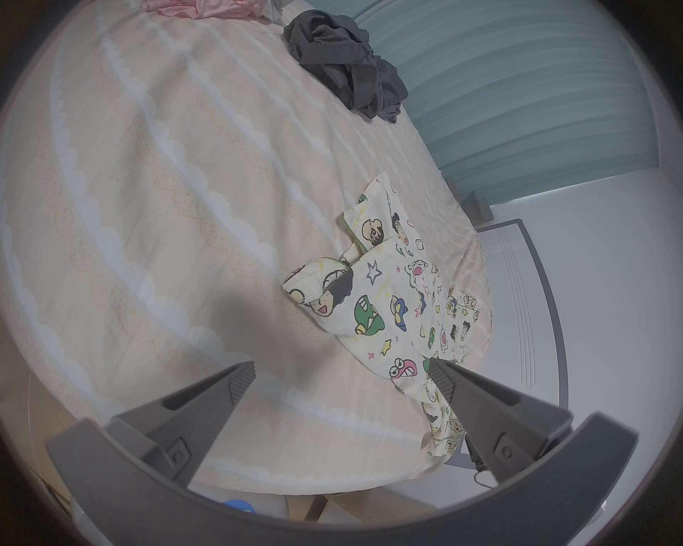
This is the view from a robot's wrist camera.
Input: Work out how far pixel (464, 361) is from the camera's viewpoint.
Output: roughly 19.4in
Input: How far back from the lens is pixel (465, 208)?
Output: roughly 52.1in
Input: What's the depth of pixel (353, 381) in this frame?
Output: roughly 7.3in
